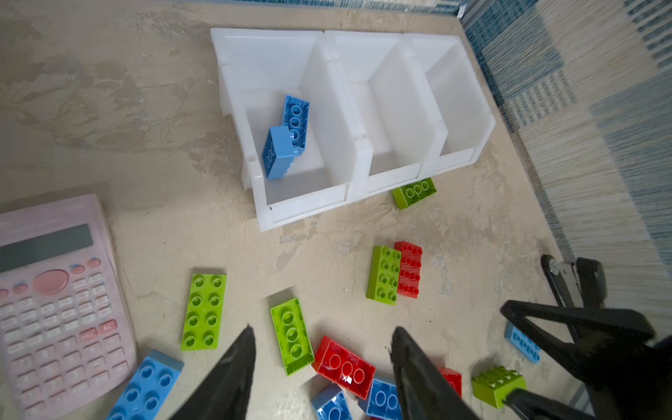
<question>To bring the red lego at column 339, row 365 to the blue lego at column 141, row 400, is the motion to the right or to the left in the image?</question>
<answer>Left</answer>
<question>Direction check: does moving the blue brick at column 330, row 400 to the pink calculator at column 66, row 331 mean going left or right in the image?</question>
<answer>Left</answer>
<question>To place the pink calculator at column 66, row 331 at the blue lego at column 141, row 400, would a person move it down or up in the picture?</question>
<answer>Down</answer>
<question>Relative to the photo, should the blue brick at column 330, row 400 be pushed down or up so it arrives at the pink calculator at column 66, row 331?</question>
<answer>Up</answer>
